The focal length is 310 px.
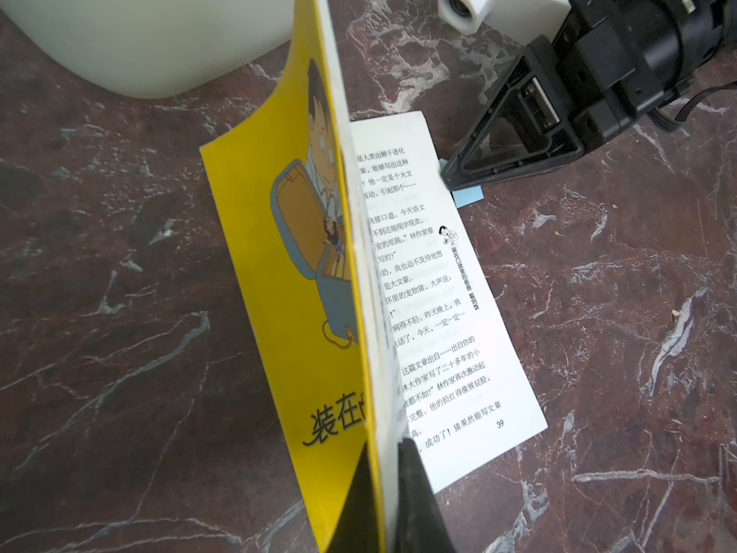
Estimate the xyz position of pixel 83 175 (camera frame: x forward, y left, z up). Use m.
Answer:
(0.173, 0.150, 0.050)

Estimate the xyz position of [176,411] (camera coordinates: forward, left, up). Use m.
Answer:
(0.161, 0.095, -0.063)

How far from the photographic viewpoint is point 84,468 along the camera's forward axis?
14.9cm

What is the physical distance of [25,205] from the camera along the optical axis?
164 mm

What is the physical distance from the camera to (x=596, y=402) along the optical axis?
21.7cm

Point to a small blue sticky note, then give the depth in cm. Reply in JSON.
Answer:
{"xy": [468, 196], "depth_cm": 22.5}

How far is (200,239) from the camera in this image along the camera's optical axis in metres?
0.179

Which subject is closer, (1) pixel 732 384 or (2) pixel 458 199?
(2) pixel 458 199

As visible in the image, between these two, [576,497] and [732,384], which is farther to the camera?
[732,384]

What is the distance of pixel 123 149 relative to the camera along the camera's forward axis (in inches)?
7.08

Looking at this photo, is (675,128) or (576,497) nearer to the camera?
(576,497)

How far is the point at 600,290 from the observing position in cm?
23.9

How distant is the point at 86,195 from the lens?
17.1 cm

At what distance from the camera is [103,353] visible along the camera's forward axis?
159mm

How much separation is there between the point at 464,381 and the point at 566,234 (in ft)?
0.479

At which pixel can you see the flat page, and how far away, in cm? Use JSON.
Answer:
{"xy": [449, 335], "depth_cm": 19.8}

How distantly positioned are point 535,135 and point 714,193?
28.2 cm

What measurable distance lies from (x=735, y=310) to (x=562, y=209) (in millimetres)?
212
